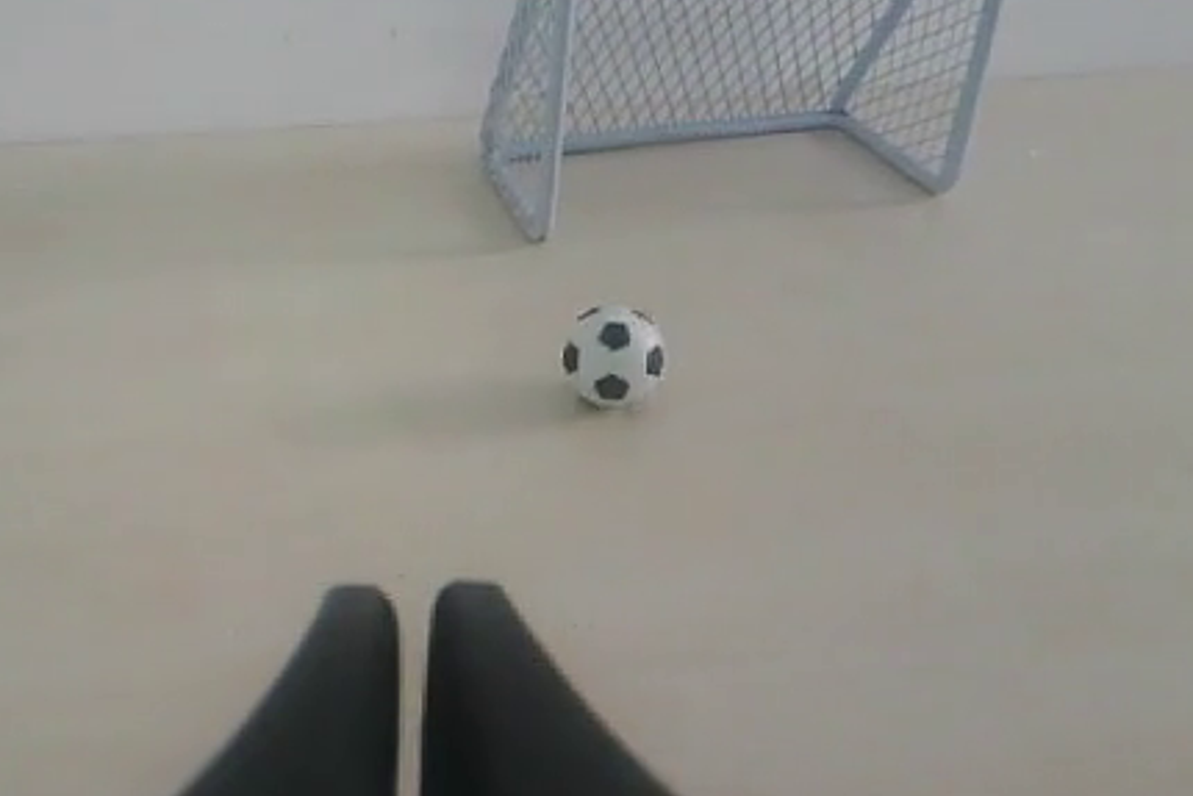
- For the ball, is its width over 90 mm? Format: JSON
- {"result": false}
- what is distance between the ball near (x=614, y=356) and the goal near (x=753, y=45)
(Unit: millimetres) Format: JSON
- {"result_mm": 269}
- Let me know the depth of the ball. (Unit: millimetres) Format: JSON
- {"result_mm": 476}
